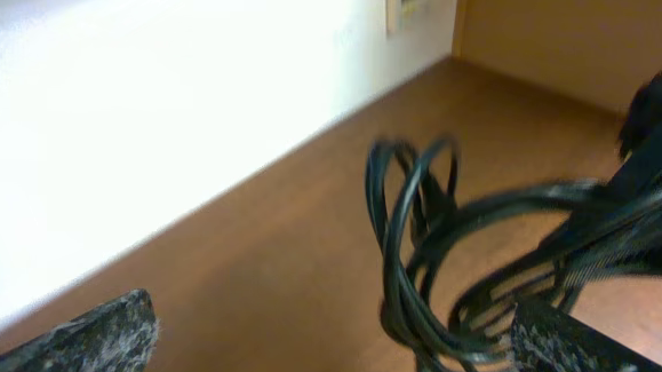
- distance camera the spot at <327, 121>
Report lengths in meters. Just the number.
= 0.784
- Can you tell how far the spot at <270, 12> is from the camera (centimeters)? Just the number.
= 57.8
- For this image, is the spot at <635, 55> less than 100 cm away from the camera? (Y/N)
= Y.
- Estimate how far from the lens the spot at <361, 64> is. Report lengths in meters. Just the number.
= 0.765
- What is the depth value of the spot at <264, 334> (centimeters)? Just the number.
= 49.4
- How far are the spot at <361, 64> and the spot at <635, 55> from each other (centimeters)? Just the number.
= 50.4
